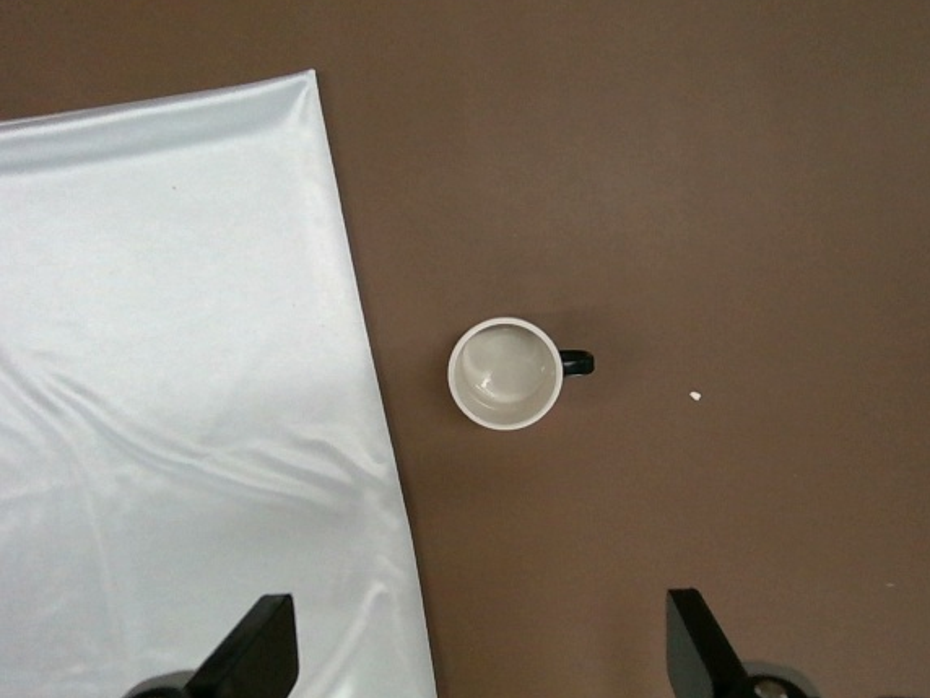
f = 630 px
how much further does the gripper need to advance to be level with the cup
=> 448mm.
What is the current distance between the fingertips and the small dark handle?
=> 395mm.
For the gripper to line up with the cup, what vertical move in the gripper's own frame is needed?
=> Up: 10mm.
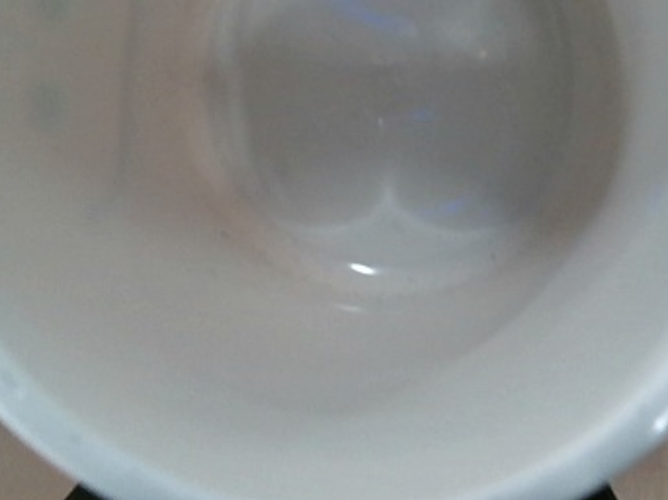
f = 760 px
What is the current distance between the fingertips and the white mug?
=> 81mm.
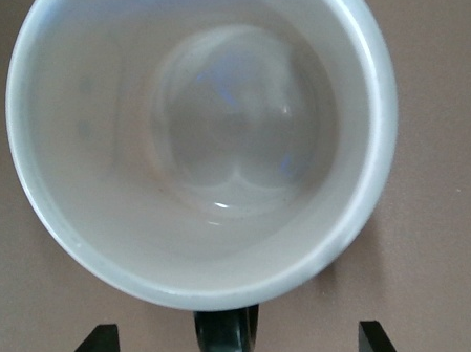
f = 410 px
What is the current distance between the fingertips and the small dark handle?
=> 42mm.
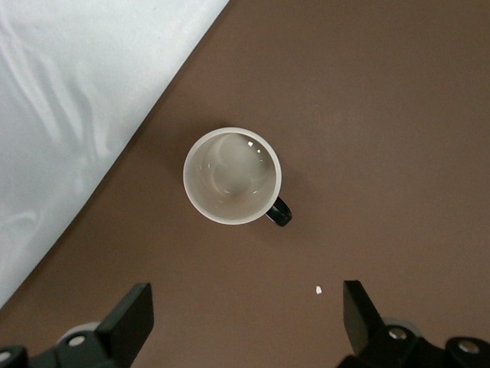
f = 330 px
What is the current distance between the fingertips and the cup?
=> 243mm.
